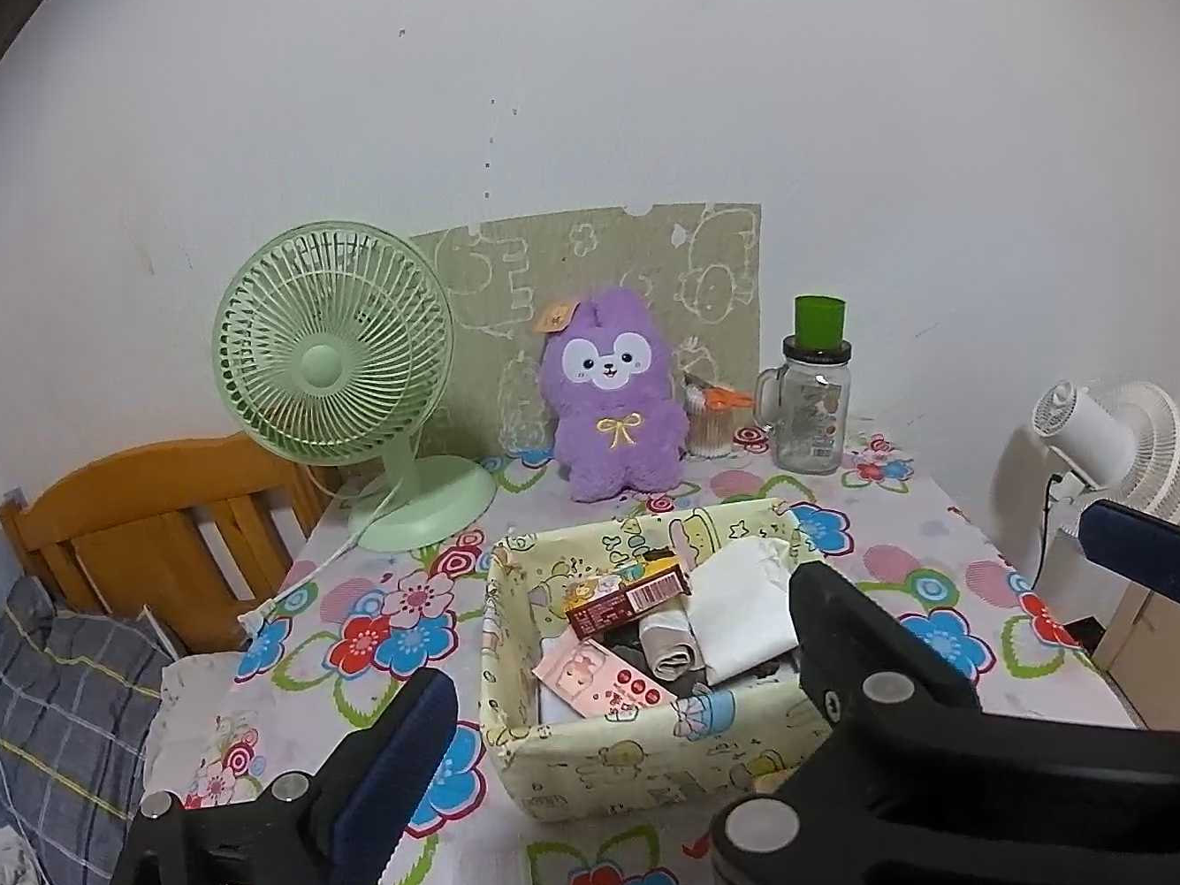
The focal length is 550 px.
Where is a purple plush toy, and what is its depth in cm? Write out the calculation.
Position in the image: (622, 428)
Endpoints: (552, 407), (670, 382)
Apparent size = sqrt((670 - 552)**2 + (407 - 382)**2) = 121 px
Actual size ~ 12.5 cm
Distance = focal length * actual size / apparent size = 550 * 12.5 / 121 = 56.8 cm
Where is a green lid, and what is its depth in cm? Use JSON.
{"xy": [818, 312], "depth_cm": 49.7}
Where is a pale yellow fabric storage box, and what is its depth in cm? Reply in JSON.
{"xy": [691, 747], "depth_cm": 24.0}
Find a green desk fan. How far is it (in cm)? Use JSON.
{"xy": [332, 336], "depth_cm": 34.4}
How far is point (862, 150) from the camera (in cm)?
51.0
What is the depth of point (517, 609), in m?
0.334
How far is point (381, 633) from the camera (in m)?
0.408
